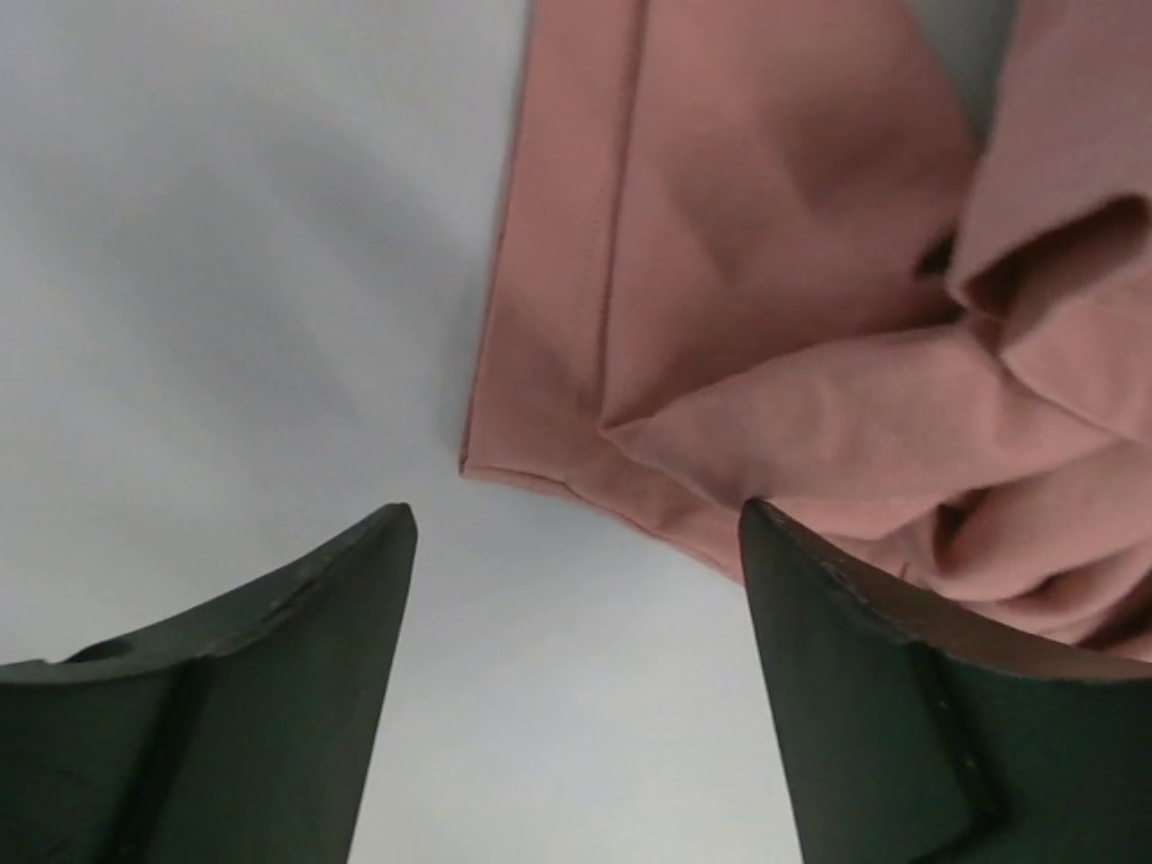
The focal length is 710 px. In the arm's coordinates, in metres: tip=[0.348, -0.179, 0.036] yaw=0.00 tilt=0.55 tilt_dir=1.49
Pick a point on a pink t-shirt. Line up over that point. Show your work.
Pink t-shirt: at (540, 441)
Spot straight below the gripper: (570, 481)
Error right in the image ≈ -0.007 m
Error up in the image ≈ 0.011 m
Image right, in the arm's axes = (cos(yaw), sin(yaw)) = (cos(0.00), sin(0.00)) = (1.000, 0.000)
Image up, in the arm's axes = (-sin(yaw), cos(yaw)) = (0.000, 1.000)
Move = error right × image right + error up × image up = -0.007 × (1.000, 0.000) + 0.011 × (0.000, 1.000) = (-0.007, 0.011) m
New position = tip + move = (0.348, -0.179) + (-0.007, 0.011) = (0.341, -0.168) m
Length of the move = √((-0.007)² + 0.011²) = 0.013 m
Lined up to begin with (within 0.02 m)? 0.013 < 0.02, so yes
